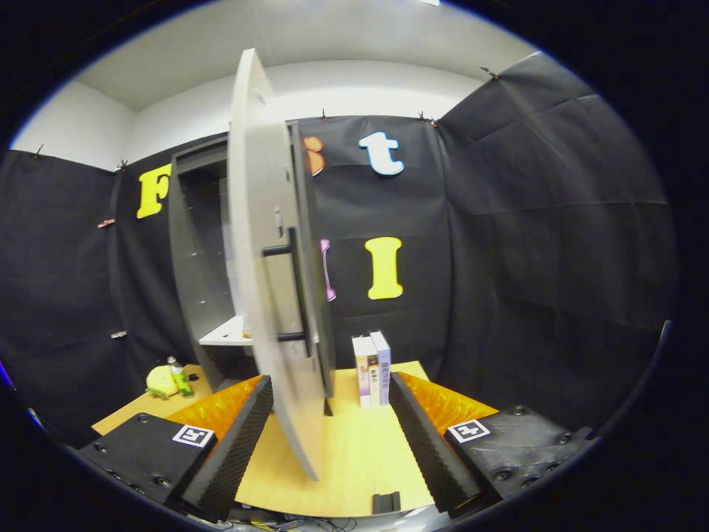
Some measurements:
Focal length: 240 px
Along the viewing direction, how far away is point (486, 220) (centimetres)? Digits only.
83.1

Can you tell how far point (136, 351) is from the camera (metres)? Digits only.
0.801

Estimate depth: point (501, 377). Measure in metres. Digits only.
0.739

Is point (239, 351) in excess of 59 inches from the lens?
No.

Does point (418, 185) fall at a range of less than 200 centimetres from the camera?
Yes.

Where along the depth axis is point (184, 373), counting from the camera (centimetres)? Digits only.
61.6

